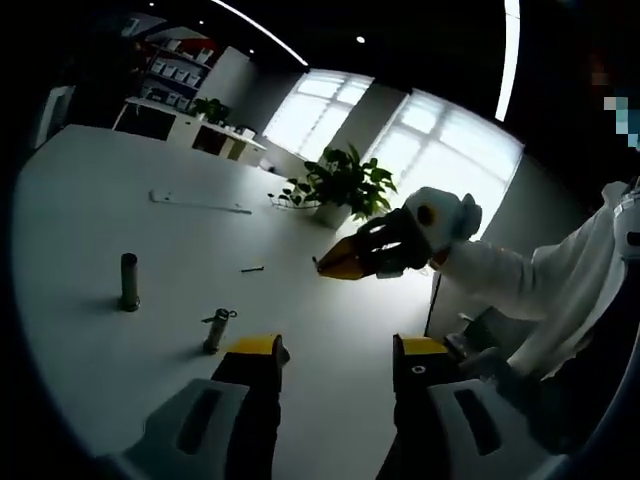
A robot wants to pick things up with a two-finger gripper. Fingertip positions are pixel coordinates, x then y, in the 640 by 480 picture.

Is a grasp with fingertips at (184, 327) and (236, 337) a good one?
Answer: Yes

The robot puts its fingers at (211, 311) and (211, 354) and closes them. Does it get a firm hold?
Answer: Yes

